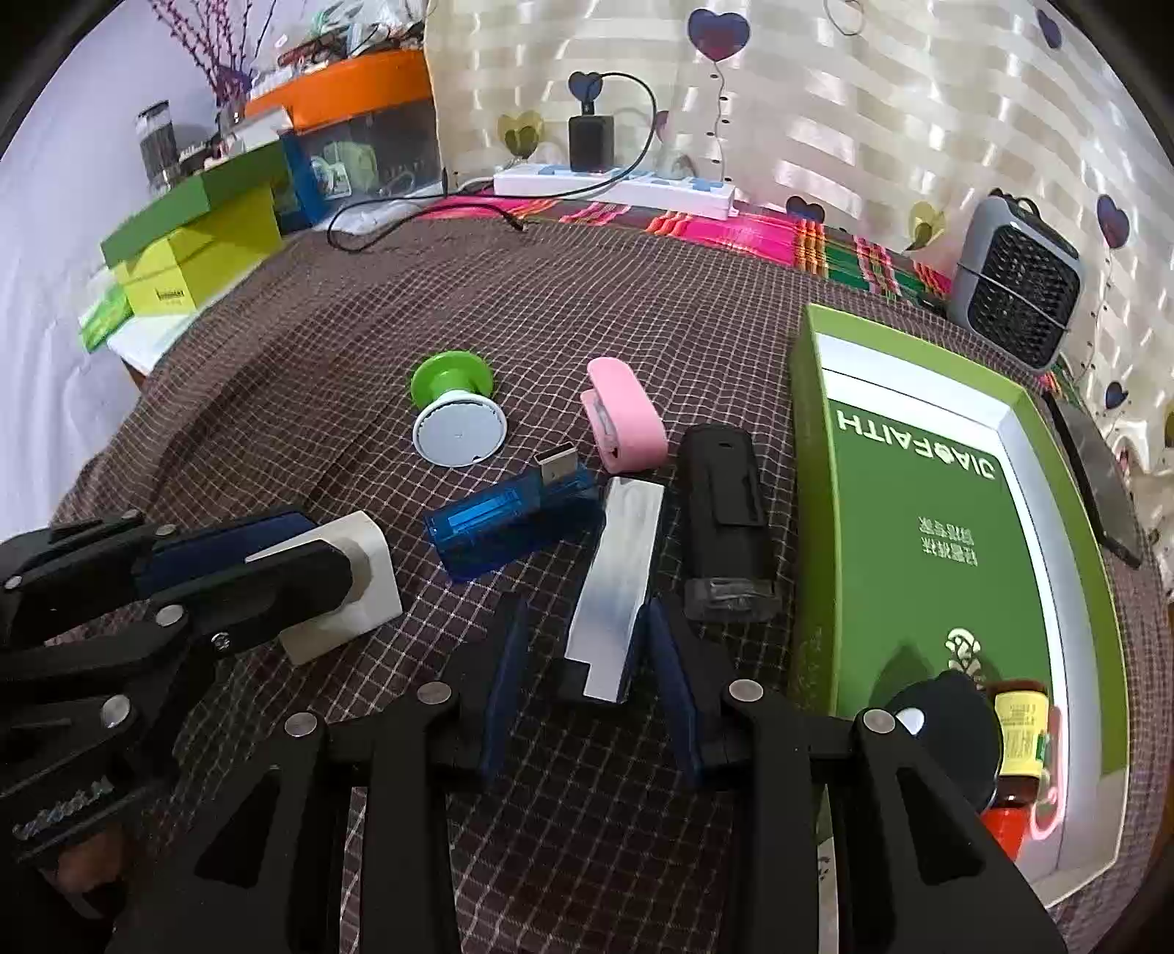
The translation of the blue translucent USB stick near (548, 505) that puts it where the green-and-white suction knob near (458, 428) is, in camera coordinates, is 33 mm to the left, 26 mm up and 19 mm forward.
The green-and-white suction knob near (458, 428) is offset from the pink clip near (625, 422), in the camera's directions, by 58 mm to the left, 1 mm down and 3 mm forward.
